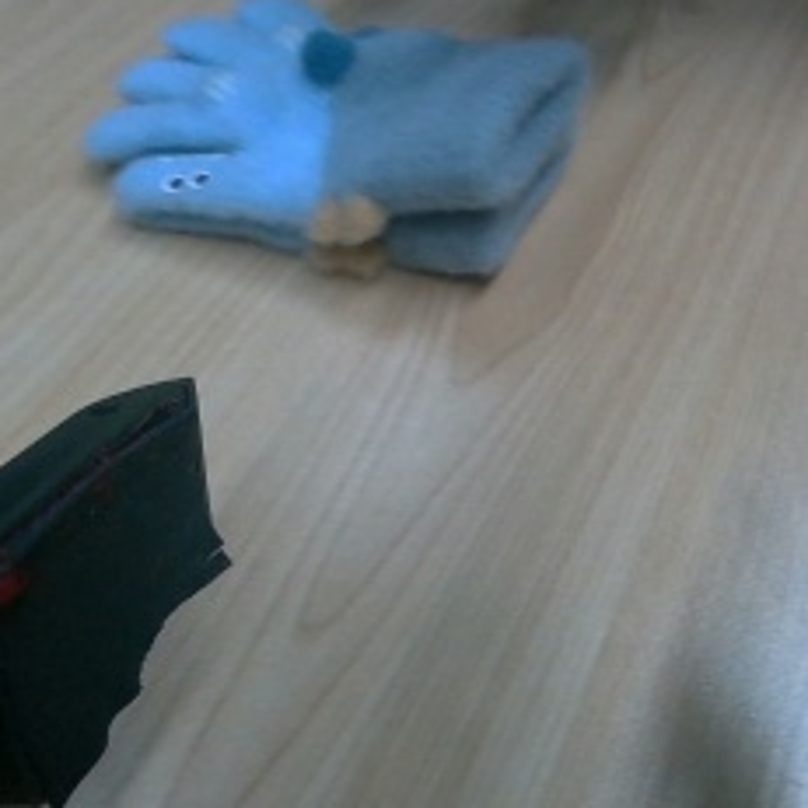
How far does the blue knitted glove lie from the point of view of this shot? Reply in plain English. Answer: I'd say 7.3 inches.
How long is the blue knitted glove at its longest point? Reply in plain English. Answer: Roughly 4.9 inches.
